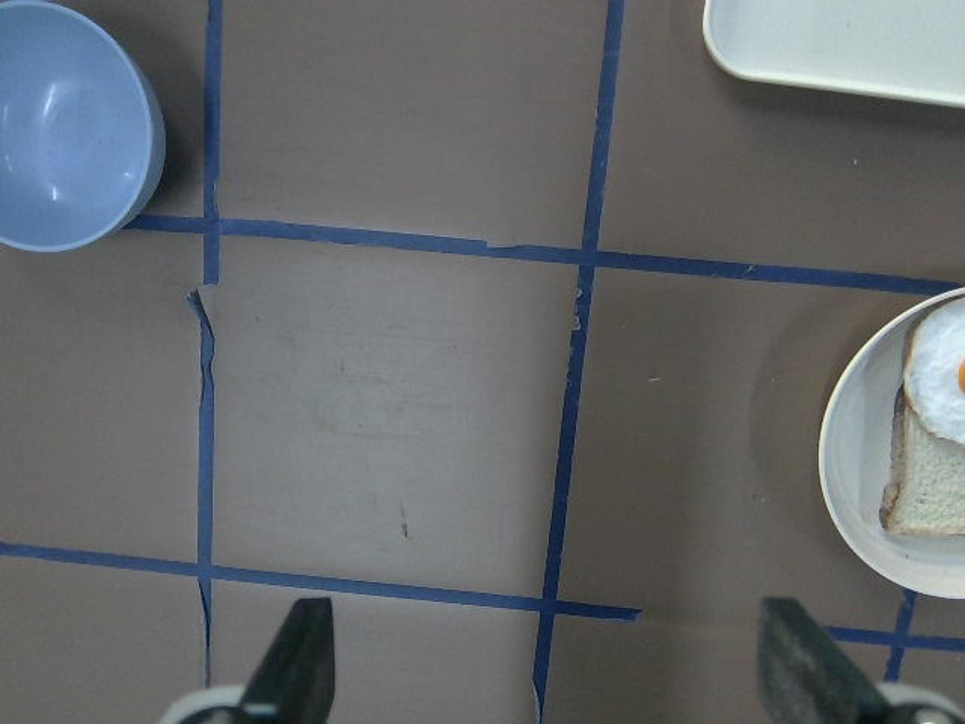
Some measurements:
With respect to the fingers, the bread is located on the right.
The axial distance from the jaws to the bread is 27.4cm.
